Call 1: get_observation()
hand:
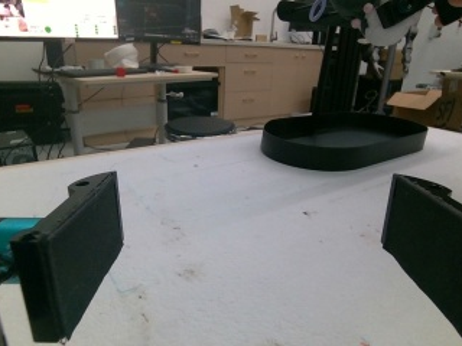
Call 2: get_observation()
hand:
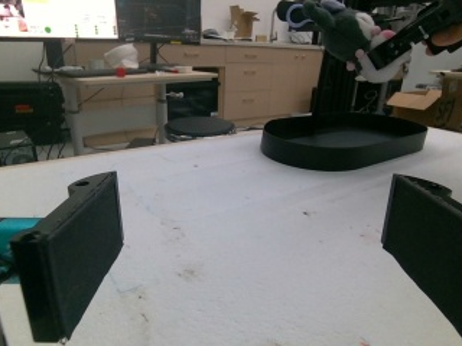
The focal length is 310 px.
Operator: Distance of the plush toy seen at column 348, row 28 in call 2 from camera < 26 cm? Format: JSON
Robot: {"value": false}
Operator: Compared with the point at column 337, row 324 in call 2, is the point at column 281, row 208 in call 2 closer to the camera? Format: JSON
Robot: {"value": false}
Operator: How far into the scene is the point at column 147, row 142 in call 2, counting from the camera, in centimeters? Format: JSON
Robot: {"value_cm": 219.3}
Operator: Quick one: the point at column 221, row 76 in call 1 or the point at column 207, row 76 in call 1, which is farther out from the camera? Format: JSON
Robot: {"value": "point at column 221, row 76 in call 1"}
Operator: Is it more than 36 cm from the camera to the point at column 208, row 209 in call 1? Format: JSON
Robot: {"value": false}
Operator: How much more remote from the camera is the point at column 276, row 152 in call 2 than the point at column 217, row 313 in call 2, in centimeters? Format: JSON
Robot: {"value_cm": 23.1}
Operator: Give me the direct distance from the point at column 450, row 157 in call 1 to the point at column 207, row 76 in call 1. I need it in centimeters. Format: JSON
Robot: {"value_cm": 148.6}
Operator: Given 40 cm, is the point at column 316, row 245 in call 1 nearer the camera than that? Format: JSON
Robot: {"value": true}
